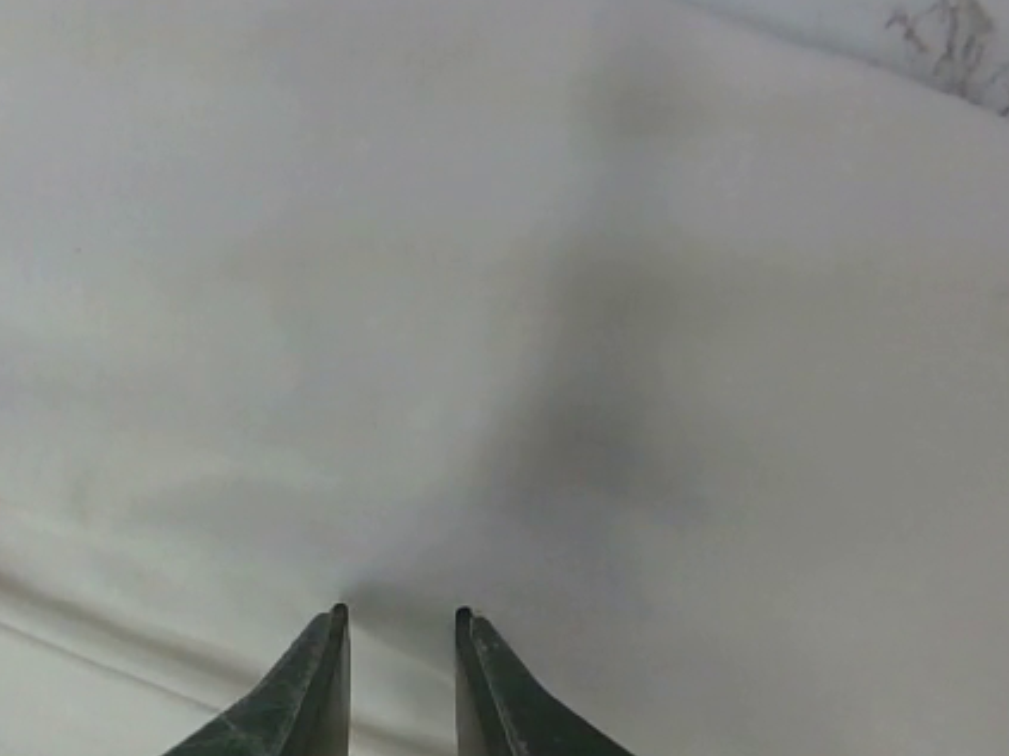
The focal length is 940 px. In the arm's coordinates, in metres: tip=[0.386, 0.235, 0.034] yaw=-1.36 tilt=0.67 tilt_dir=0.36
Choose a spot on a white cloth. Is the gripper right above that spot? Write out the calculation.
White cloth: pixel (406, 277)
Where the gripper would land: (411, 603)
Gap right in the picture: about 0.000 m
Gap up in the picture: about 0.056 m
Picture right, in the arm's axes = (cos(yaw), sin(yaw)) = (cos(-1.36), sin(-1.36)) = (0.209, -0.978)
Picture up, in the arm's axes = (-sin(yaw), cos(yaw)) = (0.978, 0.209)
Move = gap right * picture right + gap up * picture up = 0.000 * (0.209, -0.978) + 0.056 * (0.978, 0.209) = (0.055, 0.012) m
Goal = tip + move = (0.386, 0.235) + (0.055, 0.012) = (0.441, 0.247) m
Length of the move = sqrt(0.055^2 + 0.012^2) = 0.056 m
Lined up (within 0.02 m)? 0.056 >= 0.02, so no
